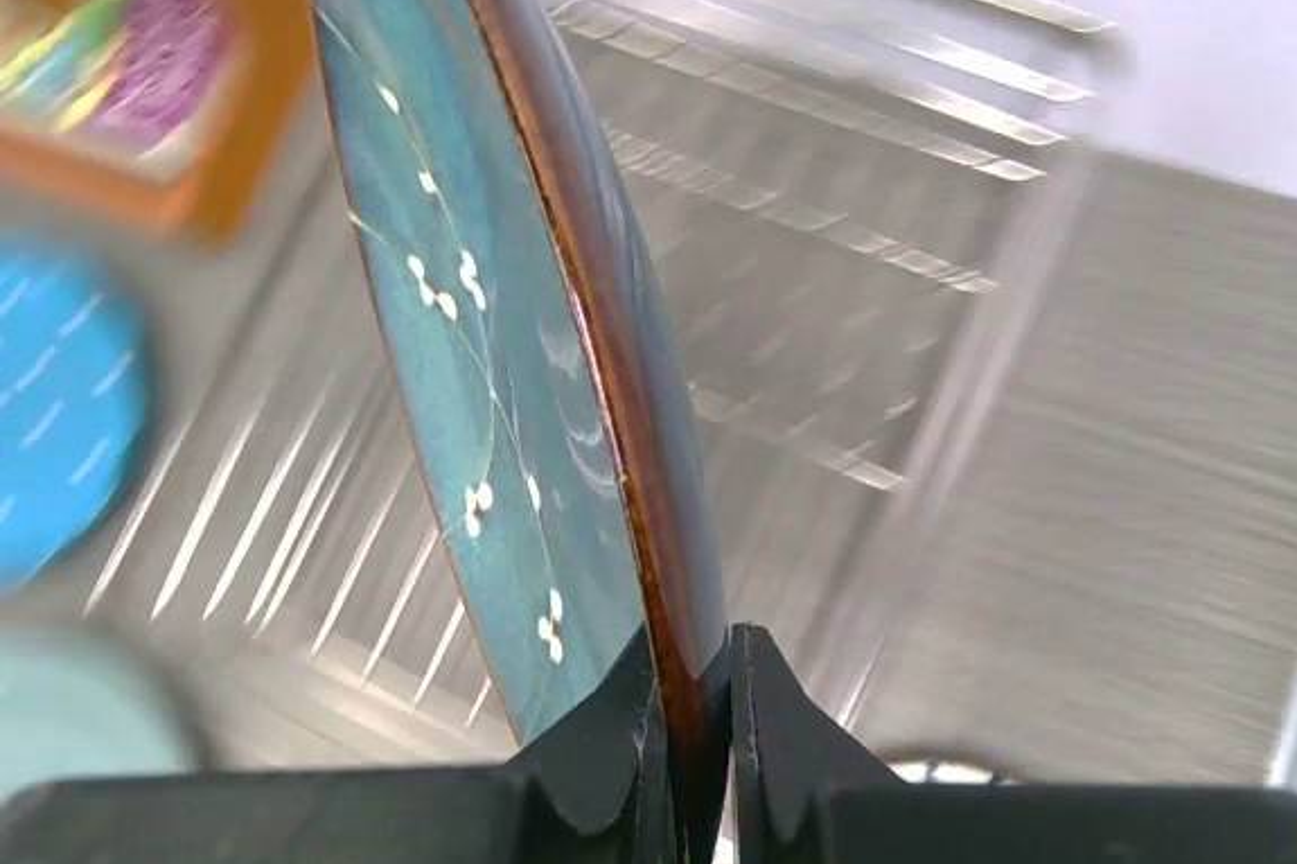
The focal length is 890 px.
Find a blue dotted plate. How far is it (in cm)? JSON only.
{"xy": [73, 377], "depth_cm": 50.0}
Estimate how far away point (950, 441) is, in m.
0.454
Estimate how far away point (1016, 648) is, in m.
0.439
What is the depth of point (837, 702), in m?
0.444
